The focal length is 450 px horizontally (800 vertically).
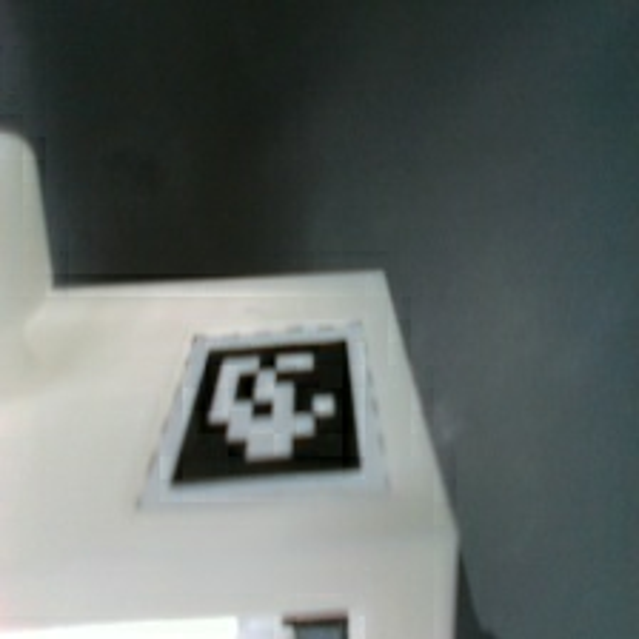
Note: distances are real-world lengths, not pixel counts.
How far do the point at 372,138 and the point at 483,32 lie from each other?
0.034m

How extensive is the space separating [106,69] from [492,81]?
0.344 ft

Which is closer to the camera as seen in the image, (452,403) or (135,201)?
(135,201)

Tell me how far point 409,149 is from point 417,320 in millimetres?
31

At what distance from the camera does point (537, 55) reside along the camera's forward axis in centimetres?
12.6

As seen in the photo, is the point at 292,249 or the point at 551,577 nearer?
the point at 292,249

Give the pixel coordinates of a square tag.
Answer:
(266, 409)

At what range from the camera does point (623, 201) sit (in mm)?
138

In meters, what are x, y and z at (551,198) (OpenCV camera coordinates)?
(0.069, -0.020, 0.136)

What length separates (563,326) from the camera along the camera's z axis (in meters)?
0.147

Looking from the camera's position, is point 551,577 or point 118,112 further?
point 551,577

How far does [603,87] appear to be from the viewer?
130 mm

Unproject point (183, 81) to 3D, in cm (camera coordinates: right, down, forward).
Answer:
(-3.8, -3.5, 12.2)

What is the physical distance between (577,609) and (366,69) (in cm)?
14.5

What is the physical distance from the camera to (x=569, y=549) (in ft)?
0.555

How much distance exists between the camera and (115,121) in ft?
0.403

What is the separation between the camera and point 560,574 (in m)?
0.172

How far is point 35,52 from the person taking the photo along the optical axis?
118 millimetres
